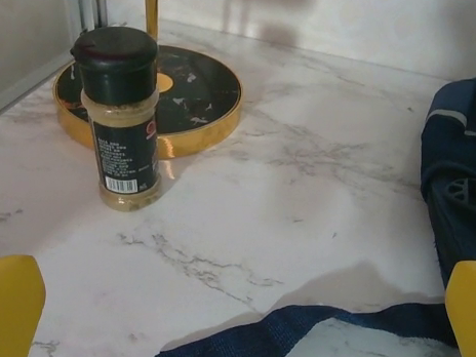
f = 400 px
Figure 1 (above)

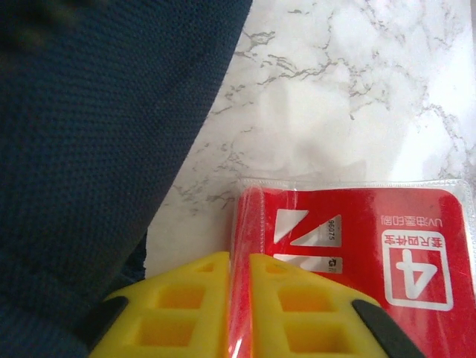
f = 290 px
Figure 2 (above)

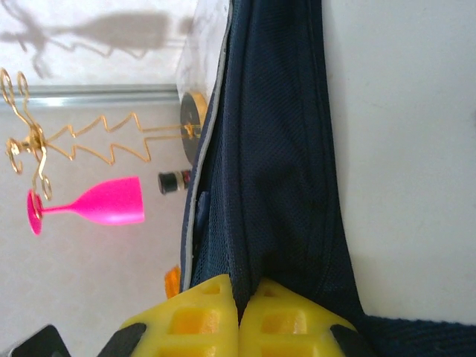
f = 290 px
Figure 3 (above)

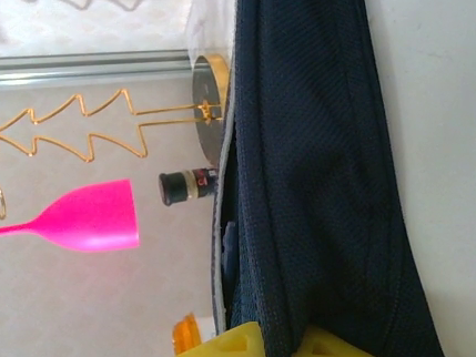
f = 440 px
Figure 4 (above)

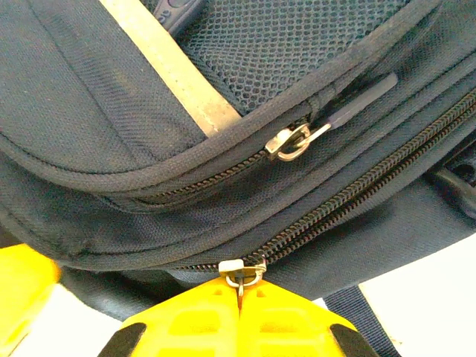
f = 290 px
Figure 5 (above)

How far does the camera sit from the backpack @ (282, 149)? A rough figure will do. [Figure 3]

0.09 meters

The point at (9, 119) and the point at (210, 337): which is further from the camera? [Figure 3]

the point at (9, 119)

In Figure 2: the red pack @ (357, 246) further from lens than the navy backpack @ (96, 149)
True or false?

true

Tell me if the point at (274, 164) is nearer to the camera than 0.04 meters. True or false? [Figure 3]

false

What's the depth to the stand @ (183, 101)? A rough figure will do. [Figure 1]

0.32 meters

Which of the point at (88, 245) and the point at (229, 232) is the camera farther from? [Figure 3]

the point at (88, 245)

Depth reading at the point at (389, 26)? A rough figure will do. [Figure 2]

0.18 meters

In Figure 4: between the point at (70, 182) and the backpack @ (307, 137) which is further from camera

the point at (70, 182)

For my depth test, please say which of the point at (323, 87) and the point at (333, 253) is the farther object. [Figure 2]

the point at (323, 87)

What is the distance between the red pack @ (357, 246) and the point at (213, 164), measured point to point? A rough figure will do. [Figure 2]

0.06 meters

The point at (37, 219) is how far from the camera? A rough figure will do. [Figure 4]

0.51 meters

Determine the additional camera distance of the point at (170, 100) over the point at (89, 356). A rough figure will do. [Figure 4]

0.16 meters

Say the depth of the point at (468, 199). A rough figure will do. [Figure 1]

0.25 meters

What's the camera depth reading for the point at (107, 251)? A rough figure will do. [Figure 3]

0.65 meters

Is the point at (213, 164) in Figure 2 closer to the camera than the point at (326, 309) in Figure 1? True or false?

true

